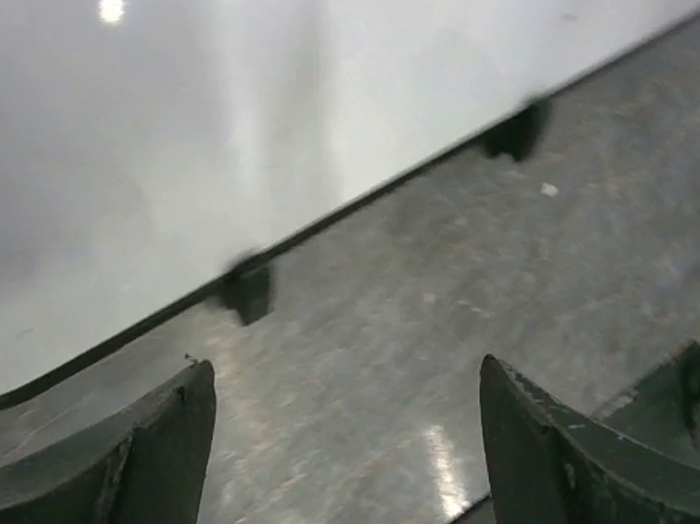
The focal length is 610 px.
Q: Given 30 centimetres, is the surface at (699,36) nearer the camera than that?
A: nope
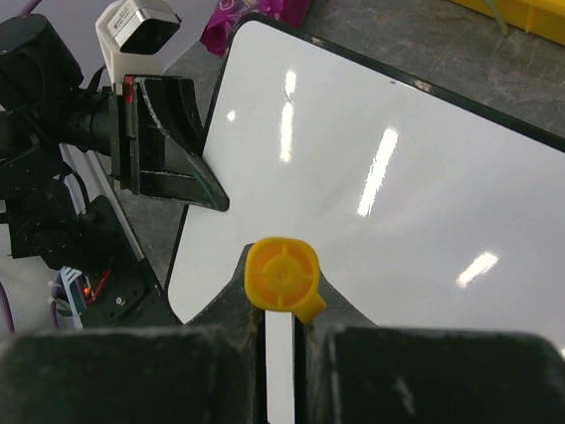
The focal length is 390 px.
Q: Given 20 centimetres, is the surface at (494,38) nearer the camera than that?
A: nope
